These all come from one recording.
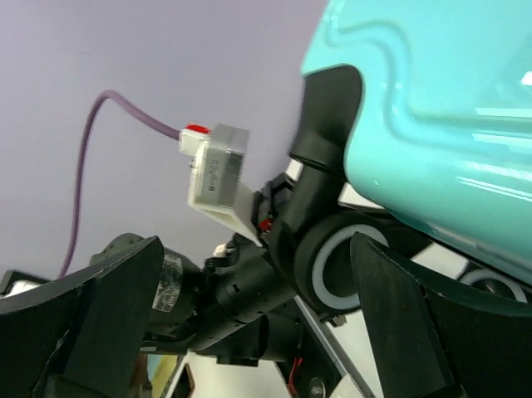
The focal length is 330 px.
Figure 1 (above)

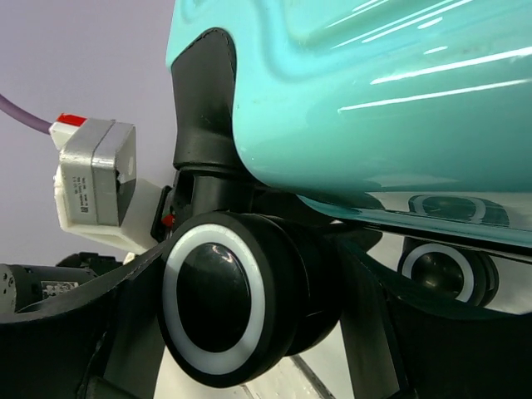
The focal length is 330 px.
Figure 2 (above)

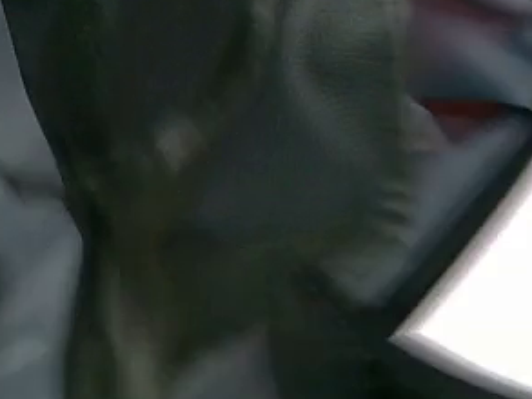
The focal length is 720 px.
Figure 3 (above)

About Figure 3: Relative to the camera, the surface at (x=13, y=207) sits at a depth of 394 mm.
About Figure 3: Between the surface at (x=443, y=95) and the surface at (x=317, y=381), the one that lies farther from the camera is the surface at (x=443, y=95).
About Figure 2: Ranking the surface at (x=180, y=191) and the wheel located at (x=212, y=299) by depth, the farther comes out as the surface at (x=180, y=191).
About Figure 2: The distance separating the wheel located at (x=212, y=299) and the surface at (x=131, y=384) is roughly 33 mm.
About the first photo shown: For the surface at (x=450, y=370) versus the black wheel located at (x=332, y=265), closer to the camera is the surface at (x=450, y=370).
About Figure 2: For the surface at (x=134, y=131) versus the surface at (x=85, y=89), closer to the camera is the surface at (x=134, y=131).
